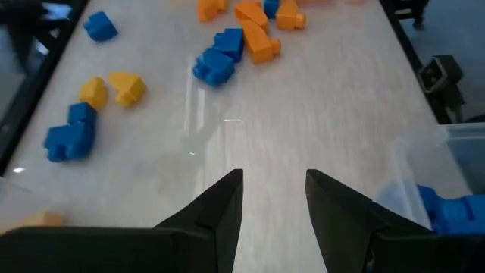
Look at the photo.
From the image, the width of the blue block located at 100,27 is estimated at 6 cm.
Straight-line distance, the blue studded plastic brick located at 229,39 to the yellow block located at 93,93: 27 cm.
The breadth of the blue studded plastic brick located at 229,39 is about 6 cm.
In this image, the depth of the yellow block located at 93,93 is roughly 44 cm.
